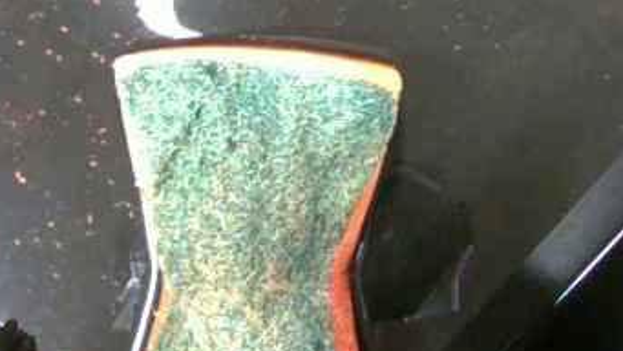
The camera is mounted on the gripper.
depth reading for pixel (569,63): 5.4 in
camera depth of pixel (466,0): 5.3 in
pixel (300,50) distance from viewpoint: 5.3 in
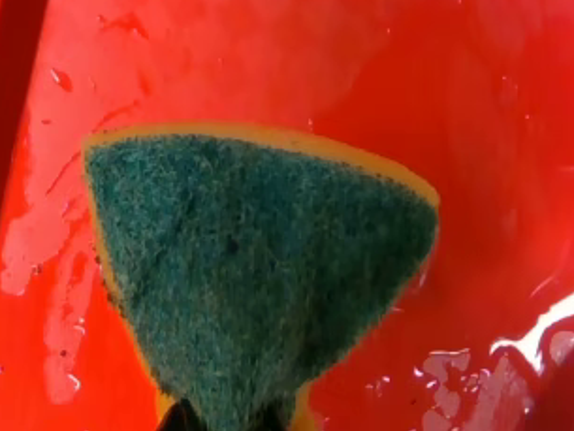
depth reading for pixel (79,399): 7.3 in
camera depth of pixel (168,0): 7.3 in
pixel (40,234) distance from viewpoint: 7.1 in
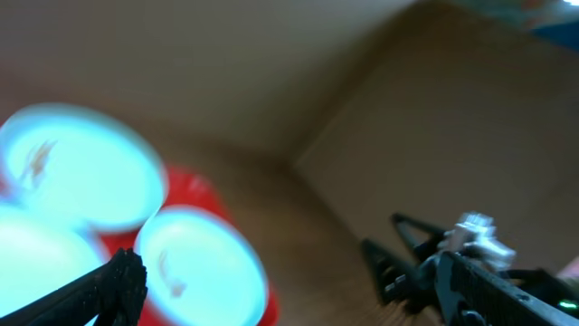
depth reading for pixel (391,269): 13.9 in
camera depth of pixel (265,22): 26.5 in
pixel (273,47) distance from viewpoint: 28.9 in
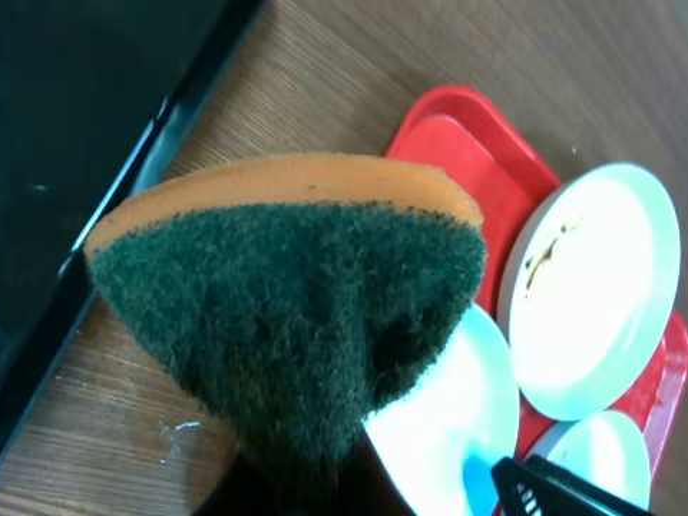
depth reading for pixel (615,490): 16.2 in
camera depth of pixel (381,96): 10.3 in
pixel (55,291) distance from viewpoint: 7.0 in
